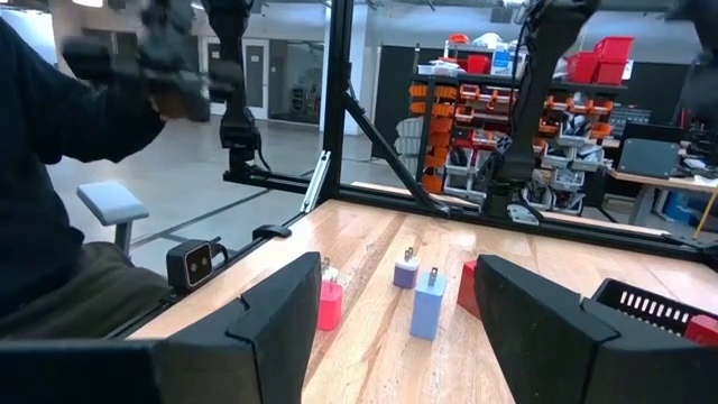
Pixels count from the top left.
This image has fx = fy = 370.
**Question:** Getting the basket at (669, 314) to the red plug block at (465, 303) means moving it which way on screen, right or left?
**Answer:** Left

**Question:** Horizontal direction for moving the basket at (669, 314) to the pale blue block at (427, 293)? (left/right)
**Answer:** Left

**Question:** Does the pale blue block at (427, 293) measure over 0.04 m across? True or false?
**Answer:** False

